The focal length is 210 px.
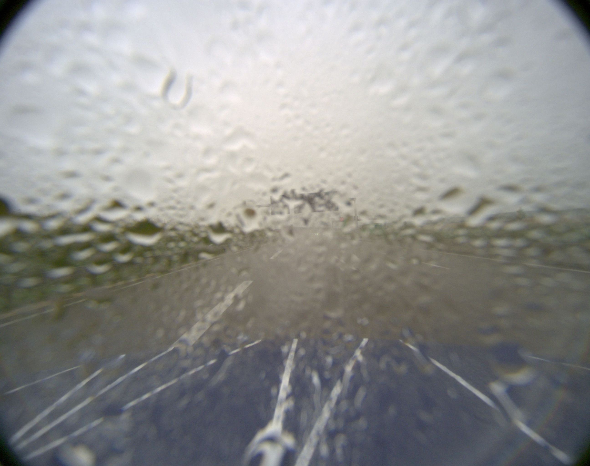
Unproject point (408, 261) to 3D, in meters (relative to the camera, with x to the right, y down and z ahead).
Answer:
(5.86, 1.37, 10.77)

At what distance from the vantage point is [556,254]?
854 centimetres

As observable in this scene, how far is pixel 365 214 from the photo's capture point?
7569 cm

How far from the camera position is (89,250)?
36.4 ft

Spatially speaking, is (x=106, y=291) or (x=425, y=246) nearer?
(x=106, y=291)

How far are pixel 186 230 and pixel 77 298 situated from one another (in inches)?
775

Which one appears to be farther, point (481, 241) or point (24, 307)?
point (481, 241)

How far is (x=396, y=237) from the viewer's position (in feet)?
76.4

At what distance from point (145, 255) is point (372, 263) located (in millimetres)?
14410

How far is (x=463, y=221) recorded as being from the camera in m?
2.61

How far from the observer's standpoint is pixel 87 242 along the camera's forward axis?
1144cm

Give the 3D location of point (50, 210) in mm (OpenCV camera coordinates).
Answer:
(-14379, -1424, 12113)

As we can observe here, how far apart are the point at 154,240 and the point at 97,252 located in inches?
204

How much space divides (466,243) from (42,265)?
2178 centimetres

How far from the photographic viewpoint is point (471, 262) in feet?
33.4

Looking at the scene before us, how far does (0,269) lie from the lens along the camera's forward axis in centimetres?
740

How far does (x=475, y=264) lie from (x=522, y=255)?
2.34 m

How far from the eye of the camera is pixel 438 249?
15.9 meters

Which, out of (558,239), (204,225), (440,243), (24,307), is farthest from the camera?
(204,225)

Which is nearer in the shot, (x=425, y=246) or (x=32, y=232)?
(x=32, y=232)

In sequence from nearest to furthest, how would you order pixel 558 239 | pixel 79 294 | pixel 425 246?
pixel 79 294 → pixel 558 239 → pixel 425 246

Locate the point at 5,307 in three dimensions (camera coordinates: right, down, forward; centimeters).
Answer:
(-759, 188, 541)

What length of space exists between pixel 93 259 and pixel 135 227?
23.5 feet
